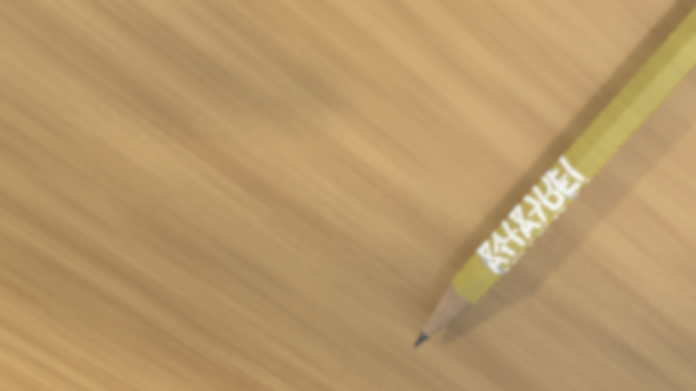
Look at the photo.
Q: Quick one: the surface at (x=590, y=12) nearer the lens than the surface at (x=117, y=203)?
A: yes
Q: I'd like the distance from the camera to the pencil near (x=601, y=139). No need to be exact.
A: roughly 215 millimetres
Q: If I'm looking through this camera, how far away is the surface at (x=380, y=151)? No need to be exact.
A: roughly 232 millimetres
Q: How far are the pencil near (x=601, y=139) and the surface at (x=201, y=121) from each other? No need to be exact.
A: roughly 98 millimetres
Q: Please report the distance between the lens and the surface at (x=201, y=121). No need to be exact.
A: roughly 232 millimetres
Q: From where this photo was taken, how far away is the surface at (x=574, y=142)? No need to be exact.
A: roughly 226 millimetres
